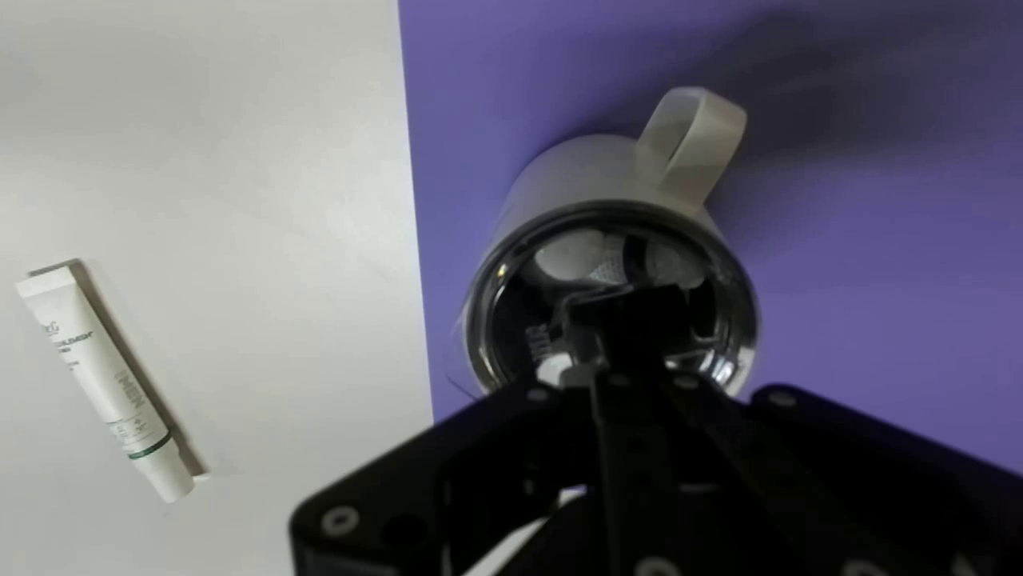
> Along the viewing direction, how far away is the white tube?
A) 52.6 centimetres
B) 30.6 centimetres
C) 90.6 centimetres
B)
> What's your best estimate of how long the white tube is?
A) 6.9 centimetres
B) 28.5 centimetres
C) 14.0 centimetres
C)
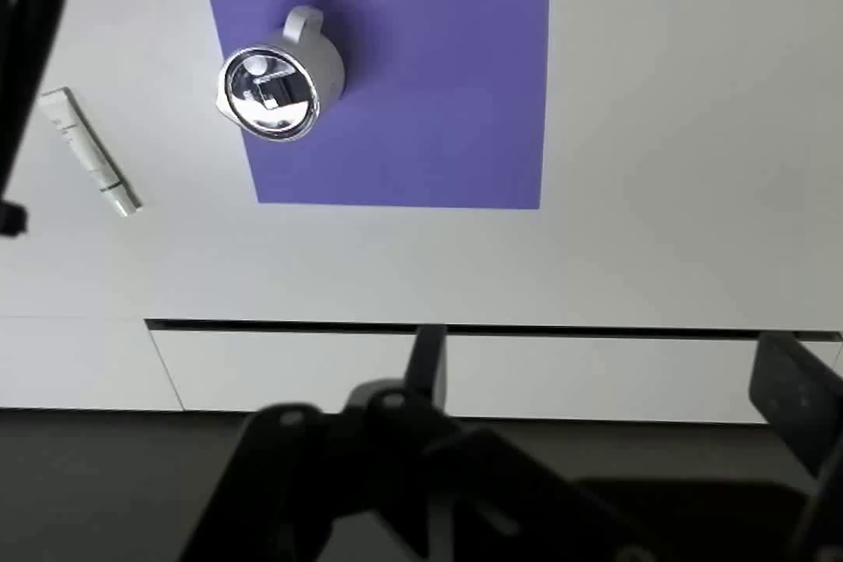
> Along the viewing direction, how far away is the cup?
A) 104.5 centimetres
B) 53.1 centimetres
B)
> What's your best estimate of how long the cup is?
A) 12.0 centimetres
B) 17.7 centimetres
C) 26.1 centimetres
D) 8.2 centimetres
A)
